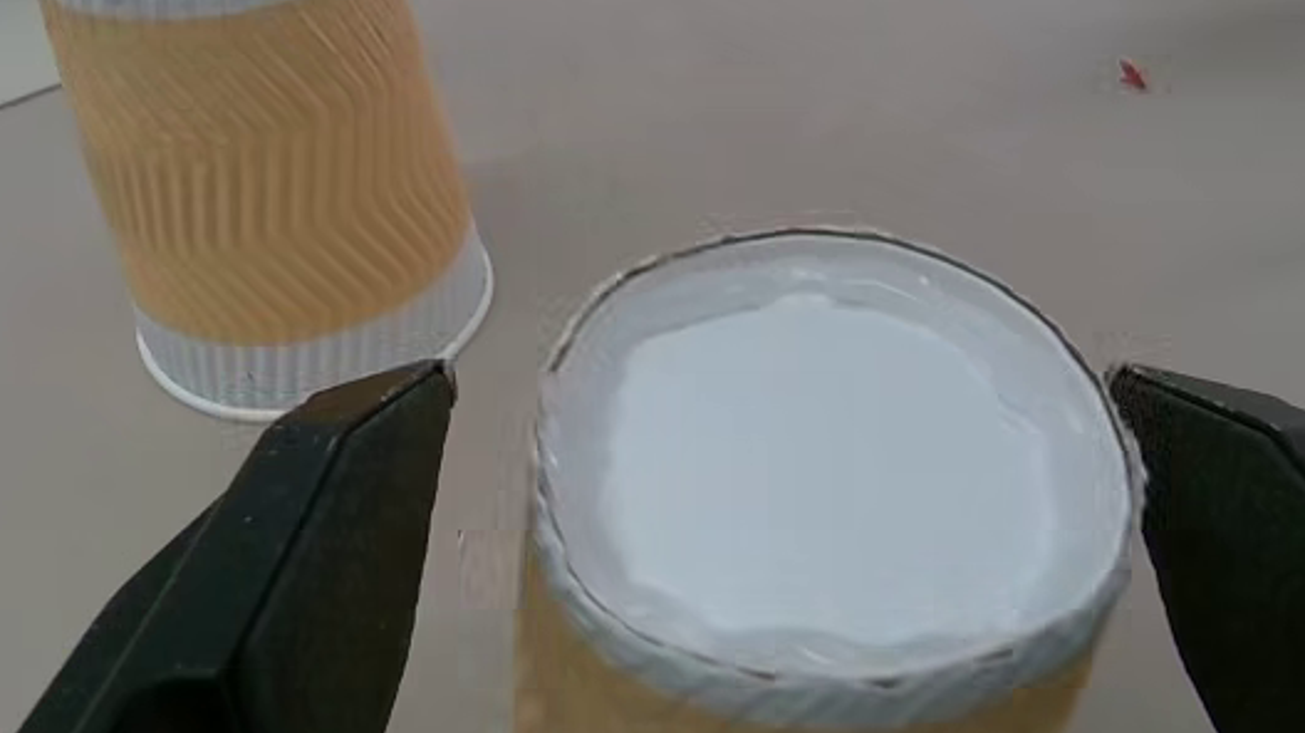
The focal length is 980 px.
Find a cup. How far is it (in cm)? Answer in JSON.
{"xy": [231, 28], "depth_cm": 14.8}
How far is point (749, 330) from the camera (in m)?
0.09
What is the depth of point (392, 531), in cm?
8.4
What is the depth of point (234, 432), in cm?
18.7
